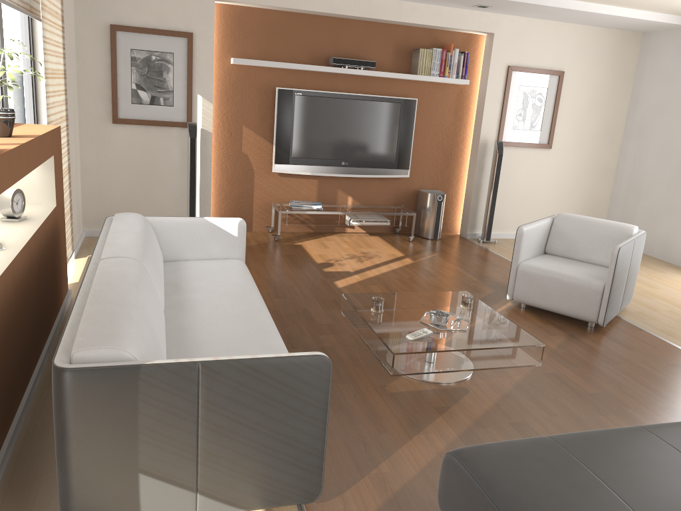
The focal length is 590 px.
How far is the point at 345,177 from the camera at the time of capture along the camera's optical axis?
6.68 metres

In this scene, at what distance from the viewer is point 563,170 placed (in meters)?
7.18

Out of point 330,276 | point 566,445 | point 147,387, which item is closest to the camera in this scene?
point 147,387

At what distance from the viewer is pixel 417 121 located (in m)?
6.74

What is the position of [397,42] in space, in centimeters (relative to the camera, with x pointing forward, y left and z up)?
(642, -62, 231)

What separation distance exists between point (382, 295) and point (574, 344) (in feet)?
4.64

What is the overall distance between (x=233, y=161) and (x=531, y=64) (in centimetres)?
352

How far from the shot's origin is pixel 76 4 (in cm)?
526

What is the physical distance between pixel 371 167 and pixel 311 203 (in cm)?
82

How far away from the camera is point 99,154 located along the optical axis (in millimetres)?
5646

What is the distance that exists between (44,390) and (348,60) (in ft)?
14.7

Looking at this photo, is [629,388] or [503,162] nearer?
[629,388]

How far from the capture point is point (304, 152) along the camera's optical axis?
6.37 metres

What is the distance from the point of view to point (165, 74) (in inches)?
221

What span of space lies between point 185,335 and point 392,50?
4639 mm

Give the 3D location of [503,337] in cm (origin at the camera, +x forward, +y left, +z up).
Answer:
(331, -92, -46)

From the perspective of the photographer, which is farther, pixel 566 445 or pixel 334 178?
pixel 334 178

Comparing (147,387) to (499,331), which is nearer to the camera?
(147,387)

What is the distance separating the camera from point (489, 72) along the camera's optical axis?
656 cm

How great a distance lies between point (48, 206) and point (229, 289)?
127cm

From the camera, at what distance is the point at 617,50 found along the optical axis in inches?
273

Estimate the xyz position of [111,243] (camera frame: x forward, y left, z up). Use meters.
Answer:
(3.06, 1.19, 0.06)

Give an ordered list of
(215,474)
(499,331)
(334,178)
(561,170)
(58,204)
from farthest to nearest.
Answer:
(561,170) > (334,178) > (58,204) > (499,331) > (215,474)
